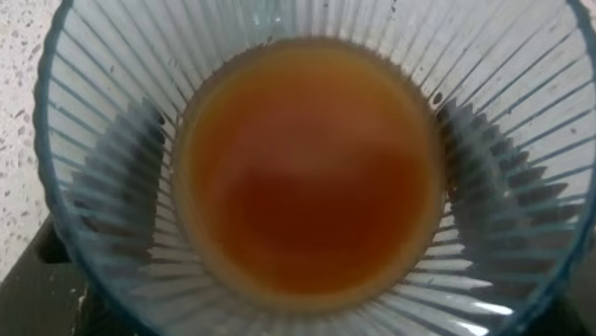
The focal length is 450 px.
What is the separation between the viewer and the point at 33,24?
195mm

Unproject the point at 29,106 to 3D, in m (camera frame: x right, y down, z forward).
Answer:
(-0.119, -0.027, 0.186)

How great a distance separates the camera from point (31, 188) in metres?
0.18

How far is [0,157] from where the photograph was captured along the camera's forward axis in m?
0.18

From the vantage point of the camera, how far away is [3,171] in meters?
0.18

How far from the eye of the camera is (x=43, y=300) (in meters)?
0.07

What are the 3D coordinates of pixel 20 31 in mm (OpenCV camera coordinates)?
(-131, -64, 195)

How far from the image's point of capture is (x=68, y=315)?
0.220 ft

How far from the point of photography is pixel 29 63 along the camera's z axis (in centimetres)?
19.1

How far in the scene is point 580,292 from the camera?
7.6 cm

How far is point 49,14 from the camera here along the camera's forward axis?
196 mm

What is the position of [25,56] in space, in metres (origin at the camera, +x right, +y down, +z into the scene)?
(-0.125, -0.051, 0.192)
